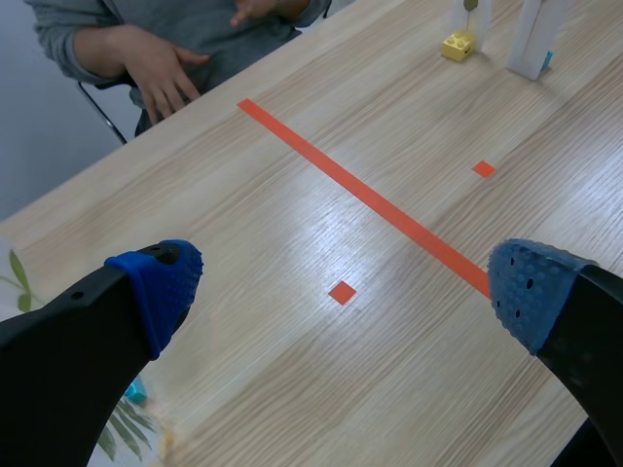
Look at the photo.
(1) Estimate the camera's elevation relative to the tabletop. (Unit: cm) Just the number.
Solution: 35.0
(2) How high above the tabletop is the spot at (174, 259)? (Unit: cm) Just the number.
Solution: 26.9
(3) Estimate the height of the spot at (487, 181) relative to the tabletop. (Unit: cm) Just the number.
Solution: 0.0
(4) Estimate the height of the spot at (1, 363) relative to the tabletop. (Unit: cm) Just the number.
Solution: 29.9
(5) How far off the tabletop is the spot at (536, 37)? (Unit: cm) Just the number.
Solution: 4.9
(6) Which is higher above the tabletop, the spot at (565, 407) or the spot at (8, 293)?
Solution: spot at (8, 293)
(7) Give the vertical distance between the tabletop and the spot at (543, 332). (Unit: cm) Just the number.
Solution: 25.5
